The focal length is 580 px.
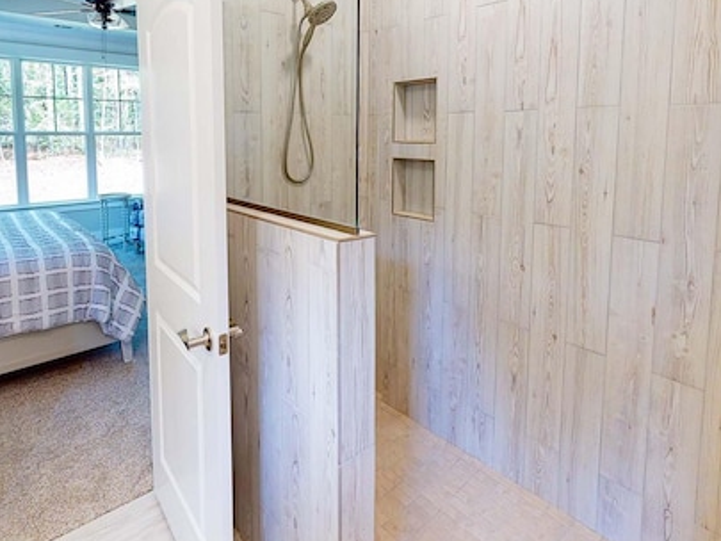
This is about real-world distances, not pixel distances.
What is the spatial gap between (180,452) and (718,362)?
1.72 m

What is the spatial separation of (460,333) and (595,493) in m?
0.83

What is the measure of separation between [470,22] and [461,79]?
221mm

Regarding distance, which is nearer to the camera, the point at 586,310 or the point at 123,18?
the point at 586,310

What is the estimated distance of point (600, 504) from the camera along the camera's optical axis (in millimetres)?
2169

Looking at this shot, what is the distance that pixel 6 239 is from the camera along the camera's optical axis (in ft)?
11.9

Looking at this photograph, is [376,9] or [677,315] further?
[376,9]

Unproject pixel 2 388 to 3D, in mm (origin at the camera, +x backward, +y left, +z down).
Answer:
(-3218, 2079, 687)

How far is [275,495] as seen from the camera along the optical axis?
6.13 feet

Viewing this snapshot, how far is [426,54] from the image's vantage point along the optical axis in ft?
8.65

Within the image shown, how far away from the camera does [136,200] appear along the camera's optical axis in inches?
284

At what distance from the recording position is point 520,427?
2440 mm

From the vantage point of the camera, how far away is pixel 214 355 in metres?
1.50

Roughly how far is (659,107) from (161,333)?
1.80 metres

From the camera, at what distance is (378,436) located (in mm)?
2835

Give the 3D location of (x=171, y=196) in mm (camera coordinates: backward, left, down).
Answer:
(-1774, 591, -231)

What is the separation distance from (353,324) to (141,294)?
2534 millimetres

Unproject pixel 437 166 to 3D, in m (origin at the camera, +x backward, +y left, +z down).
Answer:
(-2.67, -0.34, -0.47)

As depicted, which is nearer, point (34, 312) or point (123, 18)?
point (34, 312)

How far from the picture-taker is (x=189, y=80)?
153cm

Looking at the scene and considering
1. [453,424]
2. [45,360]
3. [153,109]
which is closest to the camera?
[153,109]

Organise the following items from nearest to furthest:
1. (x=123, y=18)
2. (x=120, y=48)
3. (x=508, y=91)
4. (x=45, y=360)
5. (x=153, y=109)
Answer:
(x=153, y=109)
(x=508, y=91)
(x=45, y=360)
(x=123, y=18)
(x=120, y=48)

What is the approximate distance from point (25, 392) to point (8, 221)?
5.79ft
